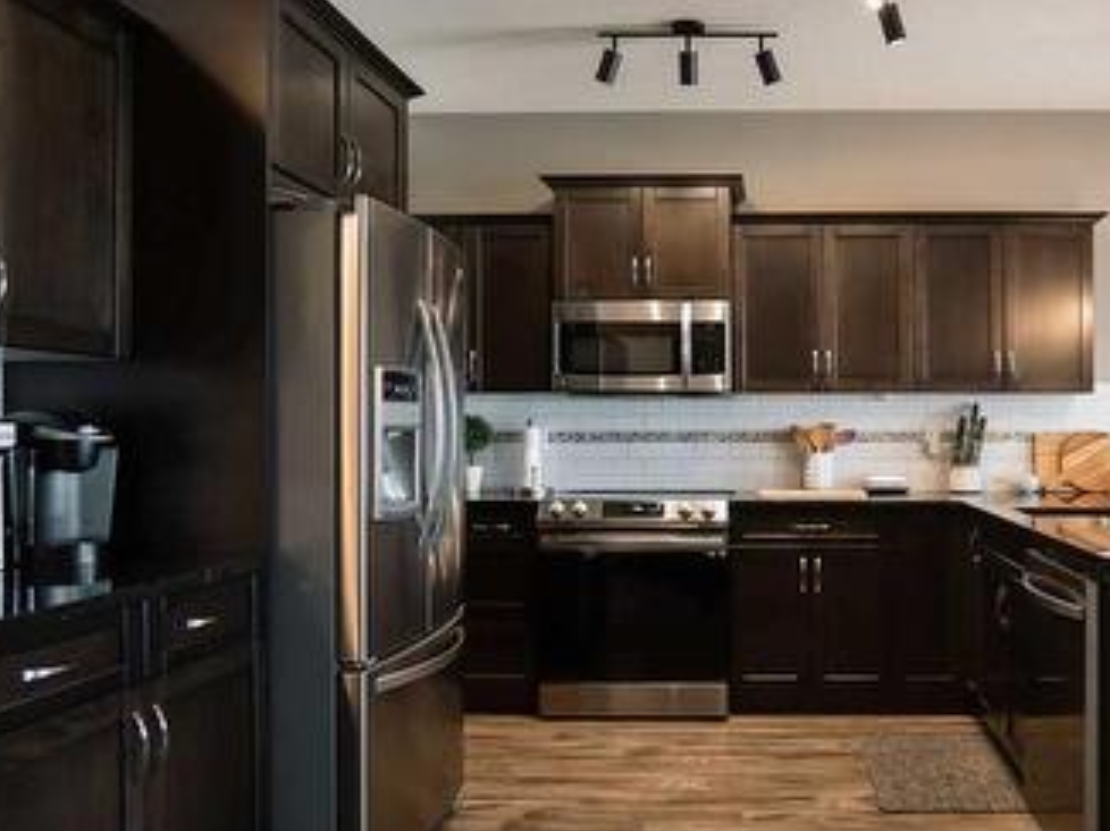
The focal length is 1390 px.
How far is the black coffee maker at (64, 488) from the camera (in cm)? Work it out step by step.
Endpoints: (64, 417), (64, 578)
True size ≈ 34.7 cm
Apparent size = 578 − 417 = 161 px
Distance from the camera = focal length × true size ÷ apparent size = 1390 × 34.7 ÷ 161 = 299.6 cm
